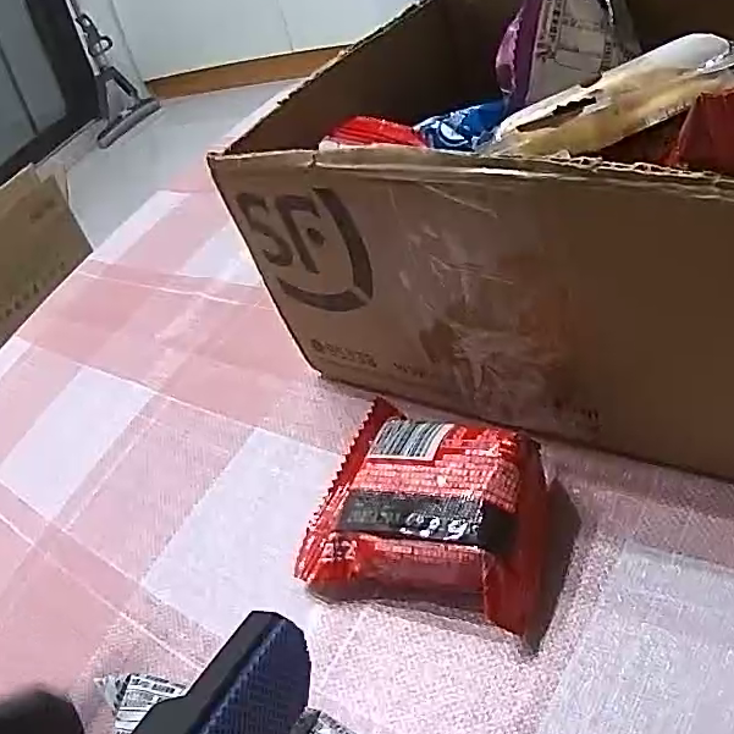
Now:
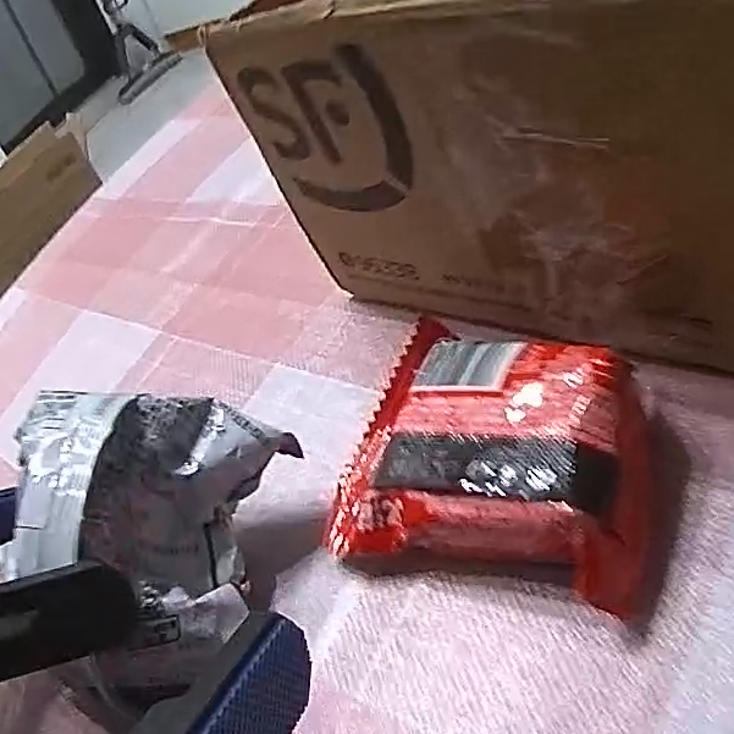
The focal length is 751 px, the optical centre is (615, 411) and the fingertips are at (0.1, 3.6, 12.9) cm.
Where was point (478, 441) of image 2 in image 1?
[414, 498]
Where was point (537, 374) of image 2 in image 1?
[461, 449]
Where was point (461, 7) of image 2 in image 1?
[409, 175]
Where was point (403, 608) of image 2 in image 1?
[355, 625]
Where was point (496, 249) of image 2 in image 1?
[434, 349]
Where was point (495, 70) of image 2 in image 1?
[433, 220]
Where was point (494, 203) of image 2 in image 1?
[433, 314]
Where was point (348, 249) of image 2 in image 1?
[320, 338]
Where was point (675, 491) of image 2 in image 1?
[567, 542]
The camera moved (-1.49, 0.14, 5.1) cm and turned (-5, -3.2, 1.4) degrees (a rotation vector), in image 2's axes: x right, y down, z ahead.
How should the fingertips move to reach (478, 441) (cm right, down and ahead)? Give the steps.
Match in image 1: (414, 498)
Lens distortion: too large to triangulate
Depth ≈ 15.2 cm
Right of the camera = (x - centre x) × depth / focal length = (478 - 615) × 15.2 / 751 = -2.8 cm
Down from the camera = (y - centre y) × depth / focal length = (441 - 411) × 15.2 / 751 = 0.6 cm
From the fingertips = (right, down, depth) - fingertips = (-2.8, 0.6, 15.2) - (0.1, 3.6, 12.9) = (-2.9, -3.0, 2.3) cm
Between the fingers? no
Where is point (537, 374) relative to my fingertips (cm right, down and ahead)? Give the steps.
Match in image 1: (461, 449)
Lens distortion: too large to triangulate
Depth ≈ 15.8 cm
Right of the camera = (x - centre x) × depth / focal length = (537 - 615) × 15.8 / 751 = -1.6 cm
Down from the camera = (y - centre y) × depth / focal length = (374 - 411) × 15.8 / 751 = -0.8 cm
From the fingertips = (right, down, depth) - fingertips = (-1.6, -0.8, 15.8) - (0.1, 3.6, 12.9) = (-1.7, -4.4, 2.9) cm
Between the fingers? no
